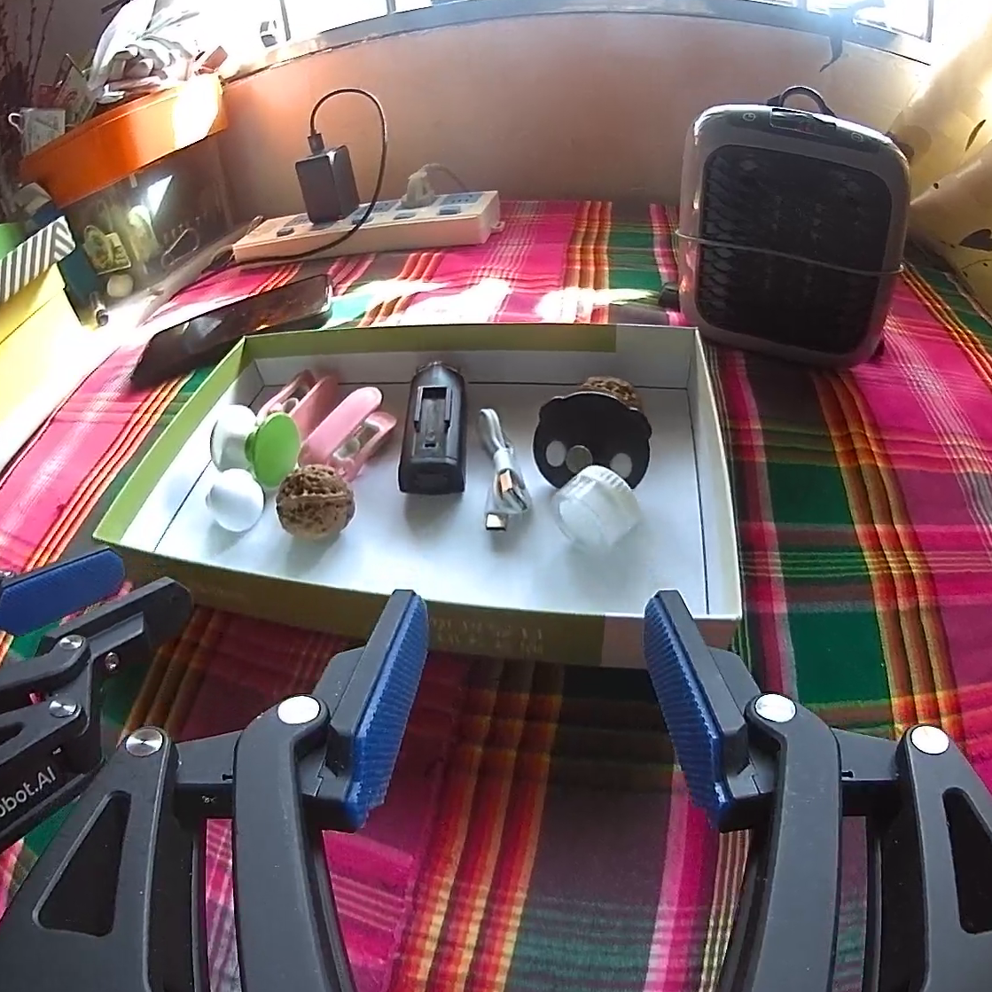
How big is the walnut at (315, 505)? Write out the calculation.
Actual size ≈ 2.8 cm
Opposite edges: (315, 464), (315, 539)
Size in pixels = 539 - 464 = 75 px
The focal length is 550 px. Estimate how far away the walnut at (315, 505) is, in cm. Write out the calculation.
Distance = focal length × actual size / size in pixels = 550 × 2.8 / 75 = 20.5 cm
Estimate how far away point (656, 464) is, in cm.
22.3
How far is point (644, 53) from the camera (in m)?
0.399
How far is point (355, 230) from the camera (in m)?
0.415
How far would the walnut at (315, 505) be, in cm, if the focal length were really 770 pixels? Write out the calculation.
Distance = focal length × actual size / size in pixels = 770 × 2.8 / 75 = 28.7 cm
